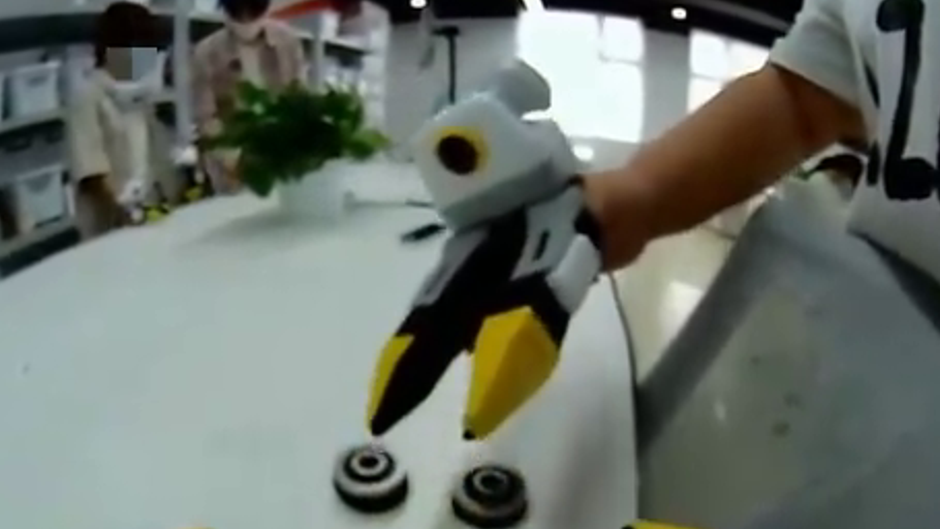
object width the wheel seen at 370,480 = 0.04 m
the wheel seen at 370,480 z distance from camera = 0.23 m
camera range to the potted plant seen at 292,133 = 0.75 m
